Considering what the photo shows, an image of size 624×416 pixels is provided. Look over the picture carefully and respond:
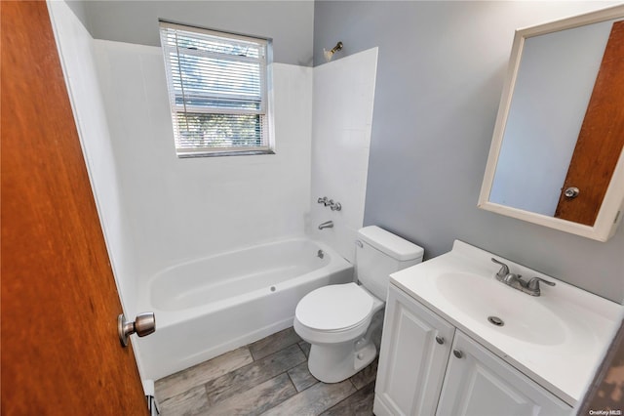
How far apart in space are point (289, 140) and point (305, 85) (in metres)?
0.50

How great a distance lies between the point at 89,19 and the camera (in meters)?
1.53

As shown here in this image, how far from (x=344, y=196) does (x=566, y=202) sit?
1355mm

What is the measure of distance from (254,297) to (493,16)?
1947mm

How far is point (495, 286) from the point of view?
1.09 metres

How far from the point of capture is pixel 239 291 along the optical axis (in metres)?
2.34

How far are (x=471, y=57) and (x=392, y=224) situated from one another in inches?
38.3

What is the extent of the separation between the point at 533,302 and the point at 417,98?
1088mm

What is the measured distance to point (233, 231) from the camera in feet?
7.82

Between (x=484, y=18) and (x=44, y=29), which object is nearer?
(x=44, y=29)

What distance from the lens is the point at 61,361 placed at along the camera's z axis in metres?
0.35

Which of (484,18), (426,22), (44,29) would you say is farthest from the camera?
(426,22)

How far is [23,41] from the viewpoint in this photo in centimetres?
35

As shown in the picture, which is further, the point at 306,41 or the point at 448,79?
the point at 306,41

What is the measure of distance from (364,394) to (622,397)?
5.02 ft

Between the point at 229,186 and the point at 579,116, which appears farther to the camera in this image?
the point at 229,186

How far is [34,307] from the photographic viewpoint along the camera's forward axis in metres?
0.31

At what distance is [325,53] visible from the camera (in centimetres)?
189

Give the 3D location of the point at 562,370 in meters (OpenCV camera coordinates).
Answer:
(0.69, 0.45, 0.71)

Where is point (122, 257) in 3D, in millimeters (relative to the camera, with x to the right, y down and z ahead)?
(-1060, 275, 1445)

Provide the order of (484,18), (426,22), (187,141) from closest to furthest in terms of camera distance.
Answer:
(484,18), (426,22), (187,141)

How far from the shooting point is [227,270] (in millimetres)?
2395

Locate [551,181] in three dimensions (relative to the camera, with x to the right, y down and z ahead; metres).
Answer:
(0.91, -0.10, 0.98)
